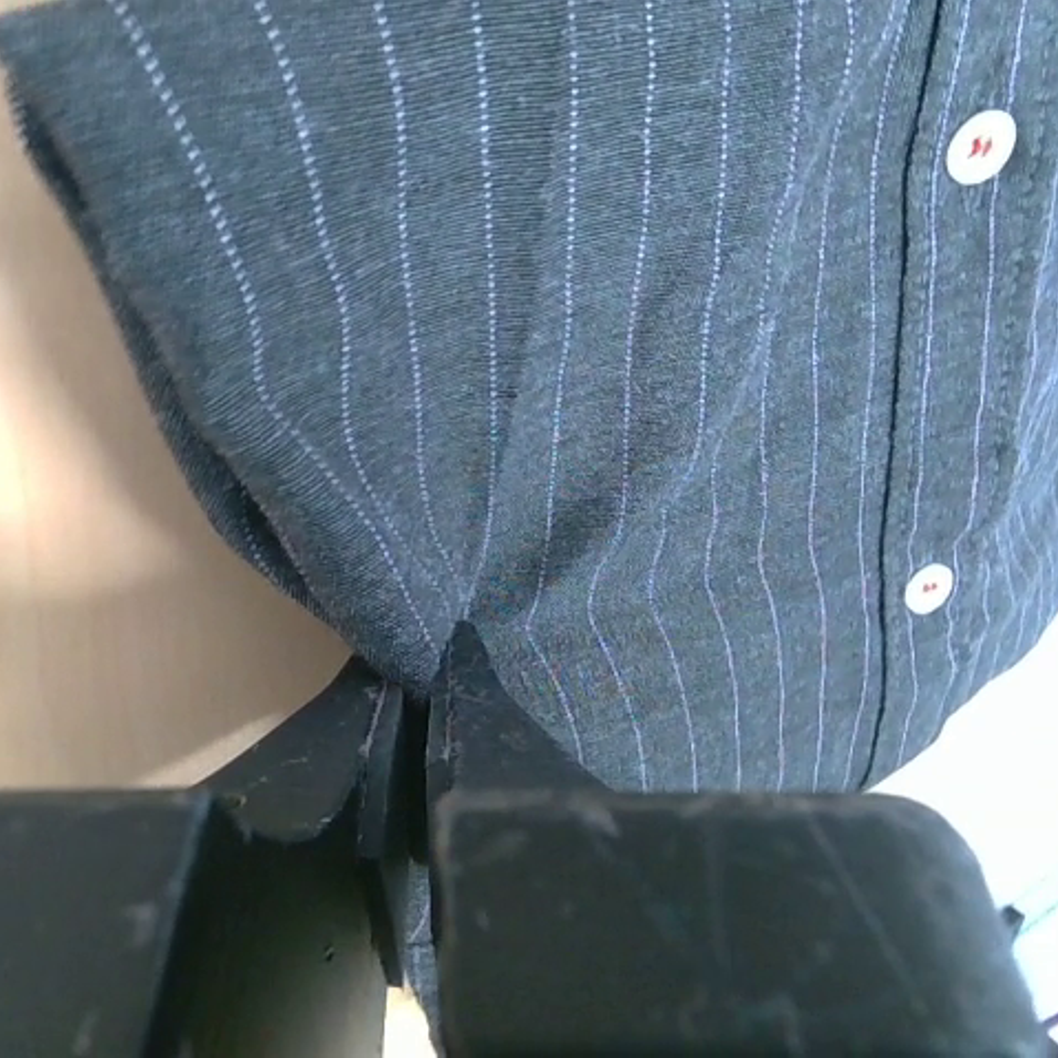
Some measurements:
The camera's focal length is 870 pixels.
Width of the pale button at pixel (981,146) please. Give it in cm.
1.5 centimetres.
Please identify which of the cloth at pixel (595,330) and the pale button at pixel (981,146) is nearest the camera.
The cloth.
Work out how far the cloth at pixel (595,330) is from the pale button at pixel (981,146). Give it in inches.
3.4 inches.
